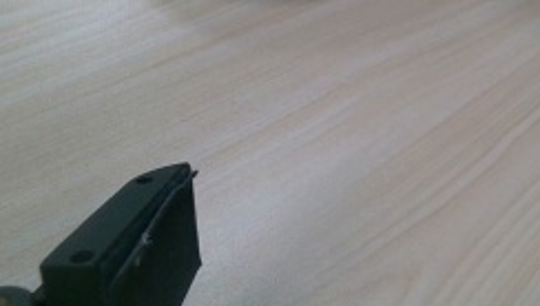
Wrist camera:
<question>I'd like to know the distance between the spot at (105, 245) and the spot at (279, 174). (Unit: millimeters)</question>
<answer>104 mm</answer>
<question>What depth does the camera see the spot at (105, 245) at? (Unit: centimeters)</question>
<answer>7.4 cm</answer>
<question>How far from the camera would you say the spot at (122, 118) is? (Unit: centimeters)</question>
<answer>17.6 cm</answer>
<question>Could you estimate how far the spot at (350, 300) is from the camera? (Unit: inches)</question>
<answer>5.9 in</answer>
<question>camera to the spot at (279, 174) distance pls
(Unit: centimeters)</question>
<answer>17.3 cm</answer>
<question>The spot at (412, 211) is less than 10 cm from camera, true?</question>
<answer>no</answer>
